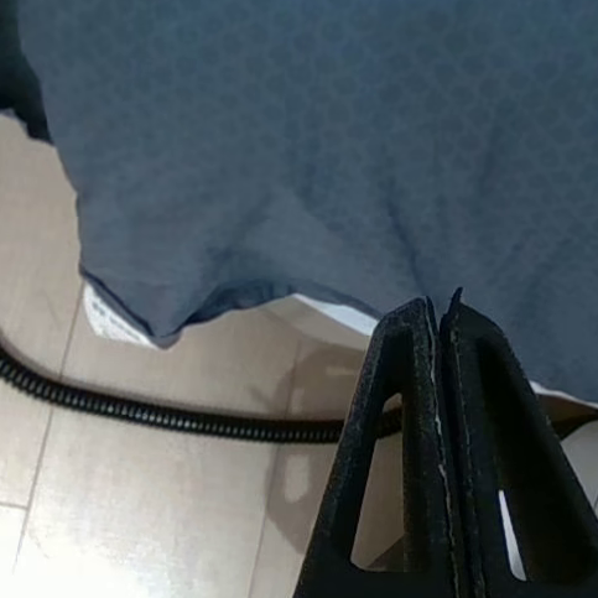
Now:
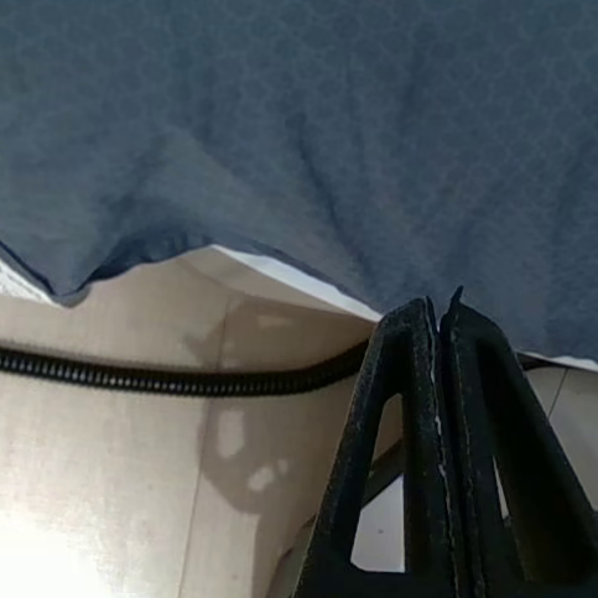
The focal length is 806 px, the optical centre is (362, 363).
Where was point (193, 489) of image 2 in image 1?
[259, 532]
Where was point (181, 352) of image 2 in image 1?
[251, 398]
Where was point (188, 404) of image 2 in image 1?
[257, 448]
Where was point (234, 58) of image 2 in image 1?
[338, 130]
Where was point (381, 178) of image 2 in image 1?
[461, 234]
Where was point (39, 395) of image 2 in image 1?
[117, 435]
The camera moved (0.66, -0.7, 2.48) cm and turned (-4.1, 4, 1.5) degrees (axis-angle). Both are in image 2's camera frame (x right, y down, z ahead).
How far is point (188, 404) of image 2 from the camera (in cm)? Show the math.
Same point in image 1: (257, 448)
Lens distortion: small
With the camera's turn undone = (257, 448) rotated by (4.1, -4, -1.5) degrees = (201, 394)
Parallax in x = 201 - 188 = 13 px
Pixels from centre = 201 - 362 = -161 px
Depth = (focal length * move right - pixels from centre * move ahead) / parallax = (806 * 0.66 - (-161) * 2.48) / 13 = (531.96 - (-399.28)) / 13 = 931.24 / 13 = 71.6 cm
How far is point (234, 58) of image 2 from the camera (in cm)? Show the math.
Same point in image 1: (338, 130)
Lens distortion: small
With the camera's turn undone = (338, 130) rotated by (4.1, -4, -1.5) degrees = (273, 66)
Parallax in x = 273 - 234 = 39 px
Pixels from centre = 273 - 362 = -89 px
Depth = (focal length * move right - pixels from centre * move ahead) / parallax = (806 * 0.66 - (-89) * 2.48) / 39 = (531.96 - (-220.72)) / 39 = 752.68 / 39 = 19.3 cm
